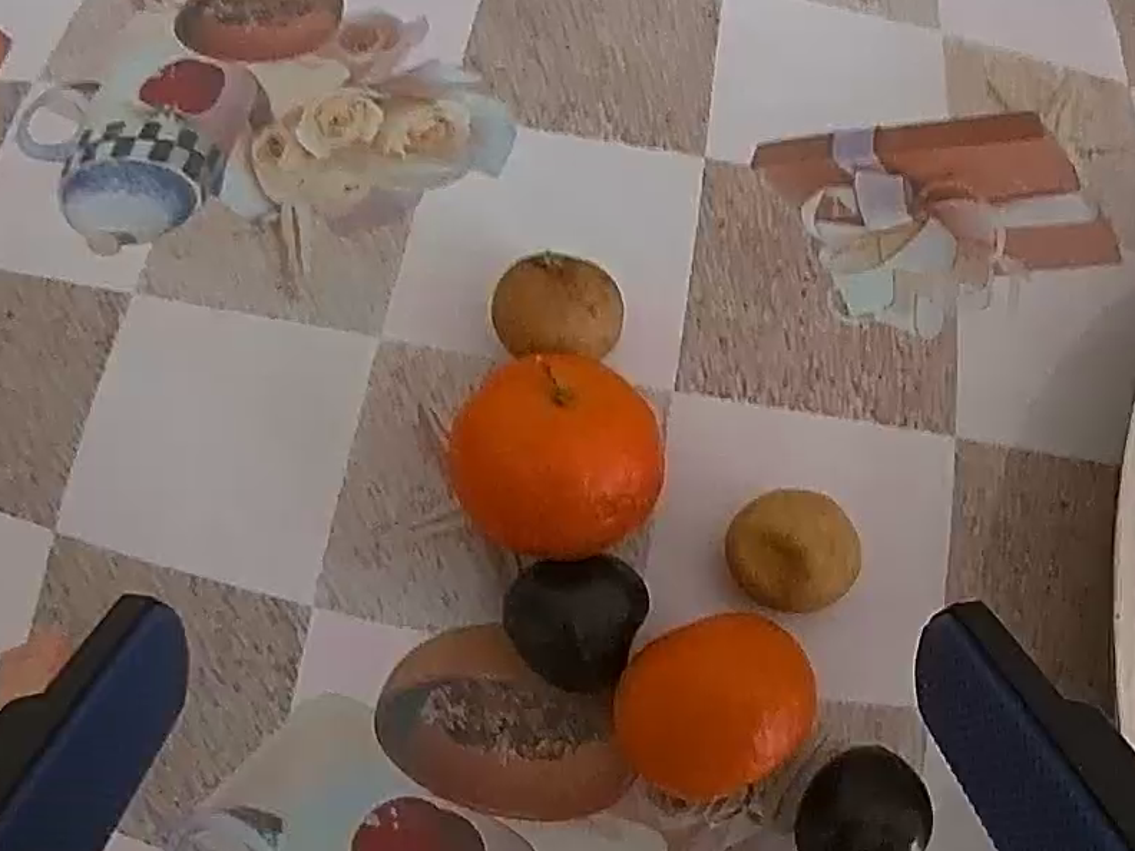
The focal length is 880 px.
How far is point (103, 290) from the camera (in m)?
0.203
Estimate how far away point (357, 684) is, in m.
0.169
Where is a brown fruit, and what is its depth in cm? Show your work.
Location: (796, 553)
Endpoints: (734, 580), (850, 522)
Apparent span = √((850 − 734)² + (580 − 522)²) = 130 px
Physical span ≈ 2.5 cm
Distance from the camera = focal length × physical span ÷ apparent span = 880 × 2.5 ÷ 130 = 16.9 cm
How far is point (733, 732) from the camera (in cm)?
13.6
